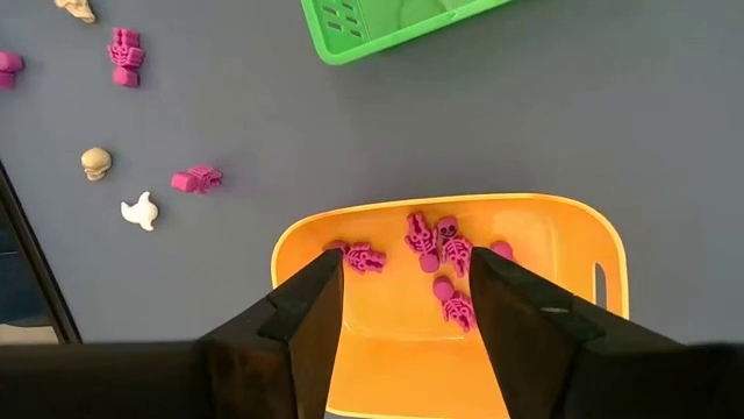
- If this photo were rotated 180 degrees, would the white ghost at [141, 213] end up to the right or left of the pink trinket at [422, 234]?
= right
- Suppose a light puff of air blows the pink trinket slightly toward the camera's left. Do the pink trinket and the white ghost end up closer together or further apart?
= closer together
